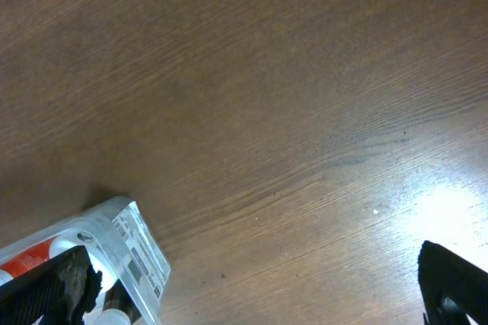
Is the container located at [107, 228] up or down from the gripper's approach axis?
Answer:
down
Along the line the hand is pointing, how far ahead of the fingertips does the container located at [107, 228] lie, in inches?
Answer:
6 inches
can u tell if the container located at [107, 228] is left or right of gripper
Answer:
left
